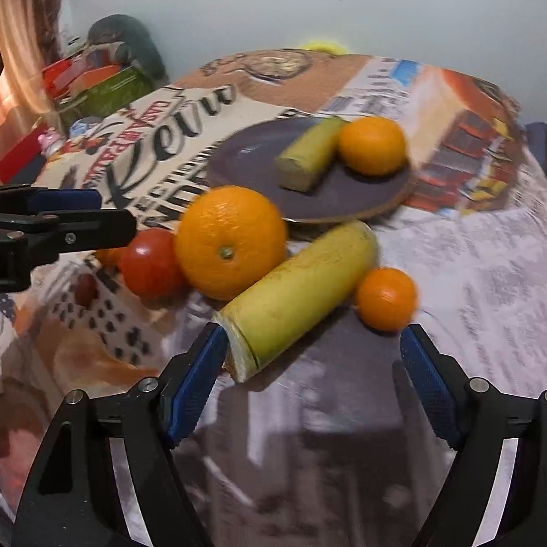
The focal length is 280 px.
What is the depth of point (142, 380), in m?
0.068
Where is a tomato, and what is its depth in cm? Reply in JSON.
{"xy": [150, 267], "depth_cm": 15.2}
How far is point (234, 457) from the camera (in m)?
0.108
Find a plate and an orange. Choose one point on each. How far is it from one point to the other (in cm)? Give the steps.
Plate: pixel (343, 196), depth ≈ 23.0 cm
Orange: pixel (233, 233), depth ≈ 14.0 cm
Difference across the image ≈ 7.8 cm
Depth difference = 23.0 - 14.0 = 9.0 cm
Distance = √(difference across the image² + depth difference²) = √(7.8² + 9.0²) = 11.9 cm
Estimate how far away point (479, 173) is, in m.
0.247
